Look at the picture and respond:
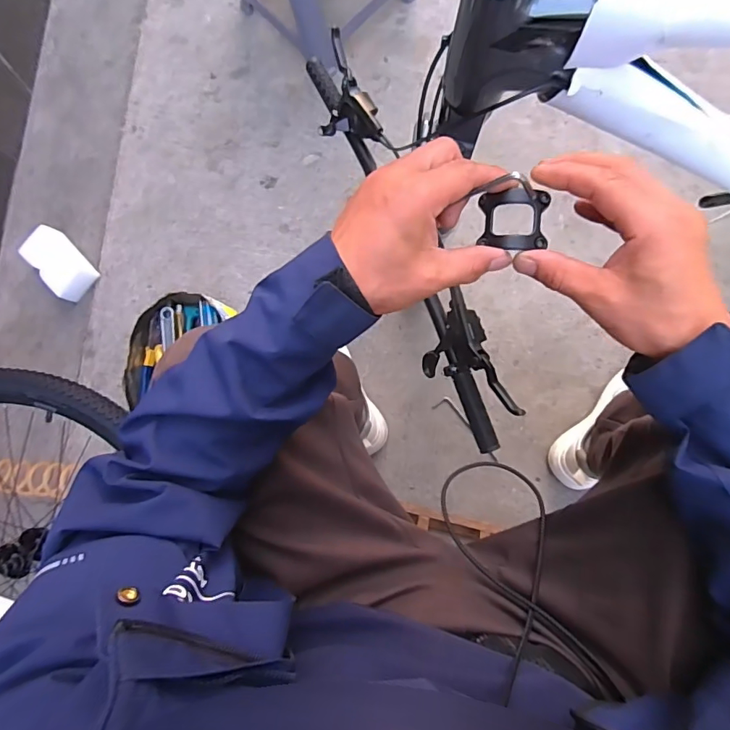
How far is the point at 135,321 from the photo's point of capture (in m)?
0.953

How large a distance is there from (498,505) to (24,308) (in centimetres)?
110.8

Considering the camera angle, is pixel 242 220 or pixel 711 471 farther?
pixel 242 220

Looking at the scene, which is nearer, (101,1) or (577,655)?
(577,655)

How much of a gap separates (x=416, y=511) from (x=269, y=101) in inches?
35.51

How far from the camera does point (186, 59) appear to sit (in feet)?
3.357

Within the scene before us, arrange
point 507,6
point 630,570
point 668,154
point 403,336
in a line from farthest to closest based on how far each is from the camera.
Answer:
1. point 403,336
2. point 668,154
3. point 630,570
4. point 507,6

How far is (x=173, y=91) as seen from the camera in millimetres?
1030

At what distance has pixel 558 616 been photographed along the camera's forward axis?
0.435 m

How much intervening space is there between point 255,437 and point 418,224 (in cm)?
19.7

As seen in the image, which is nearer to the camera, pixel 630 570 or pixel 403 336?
pixel 630 570

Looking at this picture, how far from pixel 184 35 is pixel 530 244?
1069 mm

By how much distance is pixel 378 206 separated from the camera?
11.84 inches

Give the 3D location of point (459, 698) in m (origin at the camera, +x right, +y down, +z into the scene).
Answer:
(0.071, 0.252, 0.355)

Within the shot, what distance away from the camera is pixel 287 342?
313 millimetres

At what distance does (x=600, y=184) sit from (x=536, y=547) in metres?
0.369

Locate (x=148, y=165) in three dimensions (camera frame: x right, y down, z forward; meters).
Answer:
(-0.480, -0.442, 1.038)

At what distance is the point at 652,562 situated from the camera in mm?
384

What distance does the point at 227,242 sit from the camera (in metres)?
0.985

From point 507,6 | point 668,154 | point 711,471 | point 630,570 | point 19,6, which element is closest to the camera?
point 711,471

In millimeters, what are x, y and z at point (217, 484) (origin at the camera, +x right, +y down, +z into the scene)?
(-109, 89, 347)

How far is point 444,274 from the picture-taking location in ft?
1.064

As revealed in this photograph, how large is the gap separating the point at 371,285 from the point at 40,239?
3.340 ft
